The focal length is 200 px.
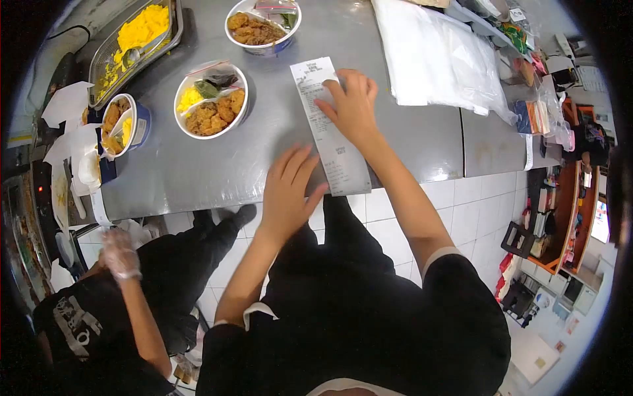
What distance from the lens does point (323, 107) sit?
335mm

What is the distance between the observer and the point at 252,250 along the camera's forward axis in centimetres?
30.3

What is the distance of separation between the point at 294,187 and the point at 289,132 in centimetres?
12.1

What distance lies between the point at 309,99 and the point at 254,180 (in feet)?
0.589

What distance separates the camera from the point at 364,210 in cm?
131.3

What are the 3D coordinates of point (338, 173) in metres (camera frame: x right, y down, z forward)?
(0.044, -0.043, 0.365)

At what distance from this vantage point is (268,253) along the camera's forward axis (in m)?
0.297

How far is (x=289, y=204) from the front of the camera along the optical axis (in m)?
0.293

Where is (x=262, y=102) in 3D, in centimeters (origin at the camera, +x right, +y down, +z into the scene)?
(-9.5, -17.4, 33.4)

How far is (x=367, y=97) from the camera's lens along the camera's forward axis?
306mm

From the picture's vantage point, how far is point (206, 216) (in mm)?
1128

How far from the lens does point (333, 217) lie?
0.827 meters

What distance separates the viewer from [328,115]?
0.335 m

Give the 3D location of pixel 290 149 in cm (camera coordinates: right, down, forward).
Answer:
(-3.7, -7.4, 30.8)

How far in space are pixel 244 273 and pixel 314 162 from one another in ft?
0.701
